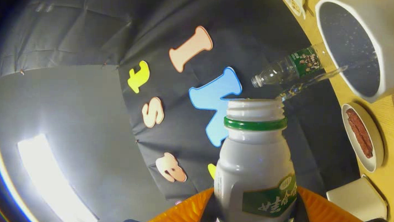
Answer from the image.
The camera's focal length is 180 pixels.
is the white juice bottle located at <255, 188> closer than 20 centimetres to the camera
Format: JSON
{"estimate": true}
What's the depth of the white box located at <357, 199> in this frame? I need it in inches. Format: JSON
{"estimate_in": 11.3}
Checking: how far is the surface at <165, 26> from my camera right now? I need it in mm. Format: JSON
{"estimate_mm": 965}
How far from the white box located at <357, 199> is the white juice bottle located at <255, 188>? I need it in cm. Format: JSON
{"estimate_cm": 48.5}
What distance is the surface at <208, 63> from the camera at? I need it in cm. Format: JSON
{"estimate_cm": 89.0}
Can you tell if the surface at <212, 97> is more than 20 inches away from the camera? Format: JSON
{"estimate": true}
